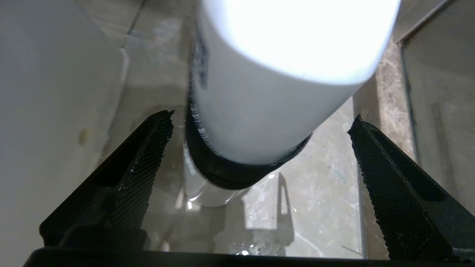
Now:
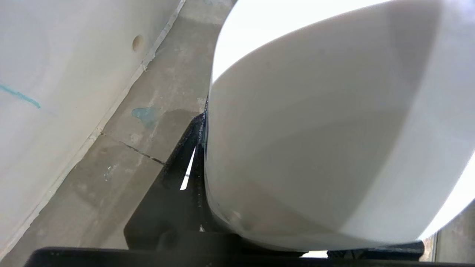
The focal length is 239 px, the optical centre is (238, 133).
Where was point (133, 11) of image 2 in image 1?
[71, 109]
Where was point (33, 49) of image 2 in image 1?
out of view
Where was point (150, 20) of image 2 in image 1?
[93, 107]
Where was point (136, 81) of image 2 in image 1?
[92, 171]
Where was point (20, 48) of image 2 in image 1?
out of view
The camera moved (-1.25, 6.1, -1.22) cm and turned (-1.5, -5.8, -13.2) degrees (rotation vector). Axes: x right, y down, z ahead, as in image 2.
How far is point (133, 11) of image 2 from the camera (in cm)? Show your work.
In image 1: (71, 109)
Lens distortion: small
Without the rotation = (71, 109) rotated by (1.5, 5.8, 13.2) degrees = (114, 72)
Shift in y = 72 - 11 = 61 px
Pixels from centre = 72 - 133 = -61 px
Depth = (focal length * move down - pixels from centre * move ahead) / shift = (239 * 6.1 - (-61) * (-1.22)) / 61 = (1457.9 - 74.42) / 61 = 1383.48 / 61 = 22.7 cm
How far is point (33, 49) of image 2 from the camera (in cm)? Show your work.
In image 1: out of view, so can't triangulate
Estimated depth ~ 14.8 cm
